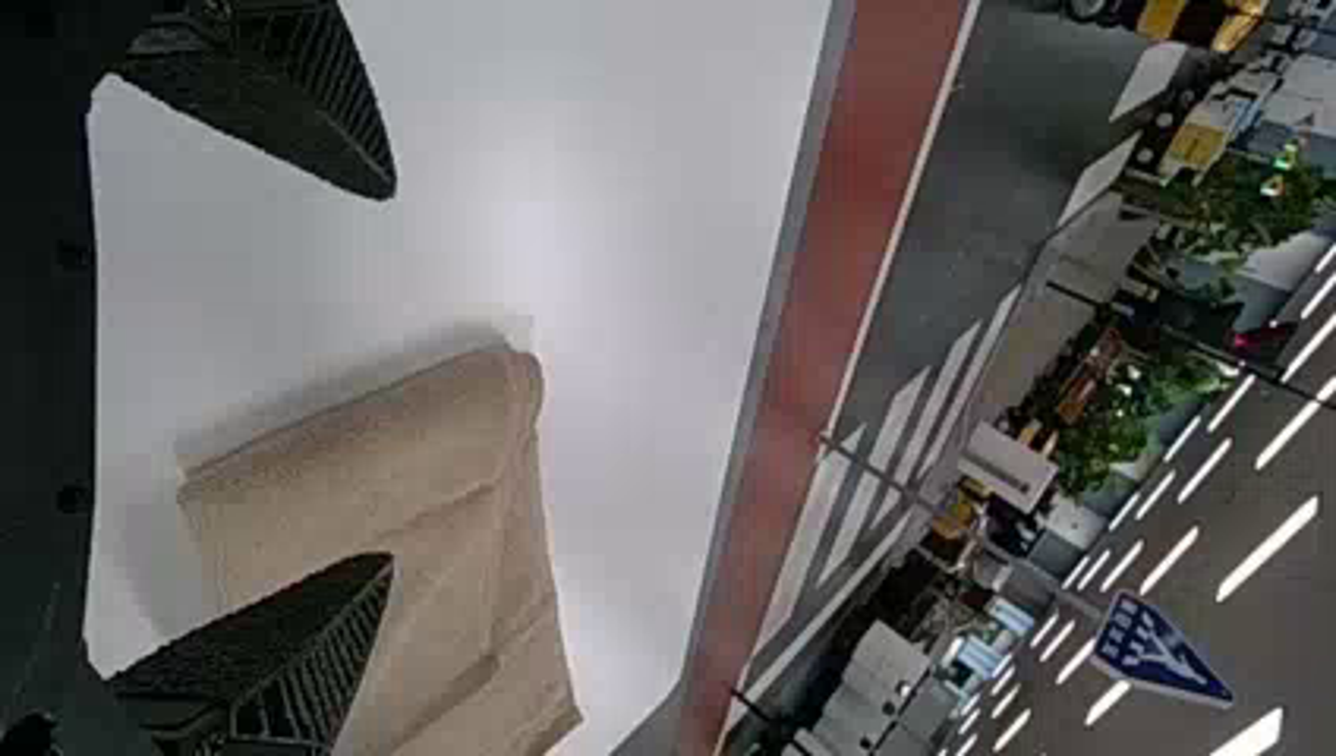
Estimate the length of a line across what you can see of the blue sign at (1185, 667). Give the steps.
Physical span ≈ 55.9 cm
Opposite edges: (1104, 626), (1230, 690)
Apparent span = sqrt((1230 - 1104)^2 + (690 - 626)^2) = 141 px
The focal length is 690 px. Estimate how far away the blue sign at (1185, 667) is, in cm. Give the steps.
Depth = focal length * physical span / apparent span = 690 * 55.9 / 141 = 273.6 cm
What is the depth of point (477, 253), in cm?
34.0
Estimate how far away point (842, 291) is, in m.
2.940
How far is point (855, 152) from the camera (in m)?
2.402
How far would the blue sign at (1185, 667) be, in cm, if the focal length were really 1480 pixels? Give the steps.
Depth = focal length * physical span / apparent span = 1480 * 55.9 / 141 = 586.8 cm
